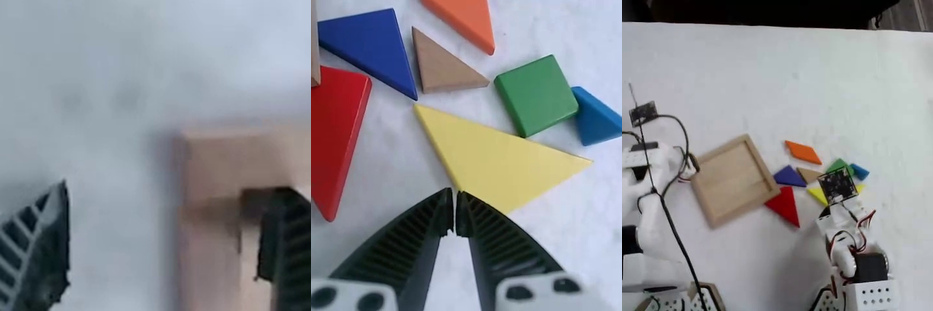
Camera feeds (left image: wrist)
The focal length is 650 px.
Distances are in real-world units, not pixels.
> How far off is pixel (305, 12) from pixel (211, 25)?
1.6 cm
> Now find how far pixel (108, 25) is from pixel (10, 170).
3.1 cm
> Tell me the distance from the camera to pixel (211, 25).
11.0 cm
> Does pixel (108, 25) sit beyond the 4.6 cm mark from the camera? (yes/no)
yes
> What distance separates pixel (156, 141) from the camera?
11.5 cm
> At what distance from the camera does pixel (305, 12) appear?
11.0 cm
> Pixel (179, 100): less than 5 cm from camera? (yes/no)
no
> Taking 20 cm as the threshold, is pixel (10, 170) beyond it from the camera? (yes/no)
no
